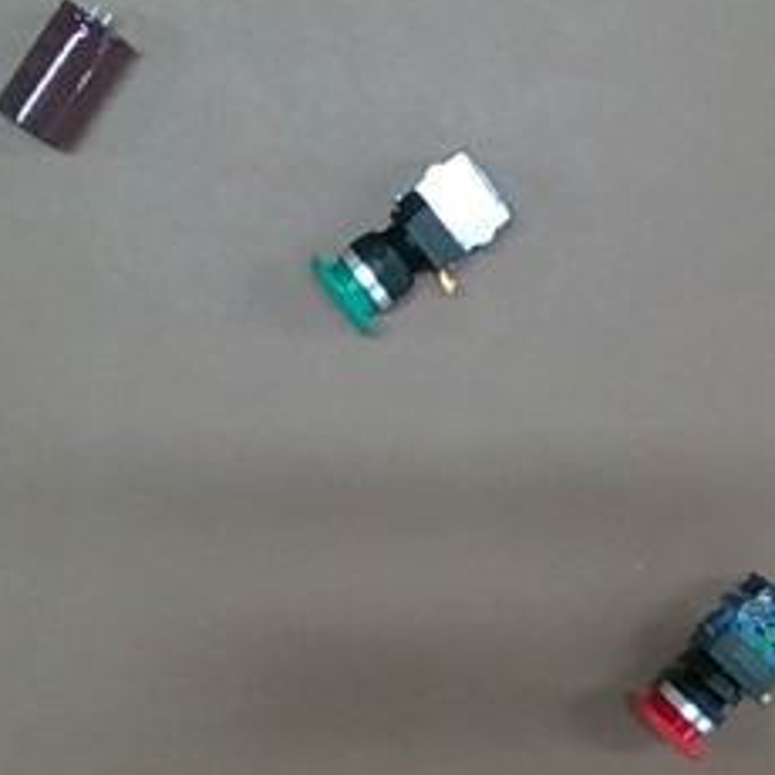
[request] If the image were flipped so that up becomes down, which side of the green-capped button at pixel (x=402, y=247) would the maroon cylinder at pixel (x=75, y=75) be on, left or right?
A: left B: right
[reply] A
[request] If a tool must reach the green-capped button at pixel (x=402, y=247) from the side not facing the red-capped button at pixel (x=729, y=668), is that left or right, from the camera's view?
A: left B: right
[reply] A
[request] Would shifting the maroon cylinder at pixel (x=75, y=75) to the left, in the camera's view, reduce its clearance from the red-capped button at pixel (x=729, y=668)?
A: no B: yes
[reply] A
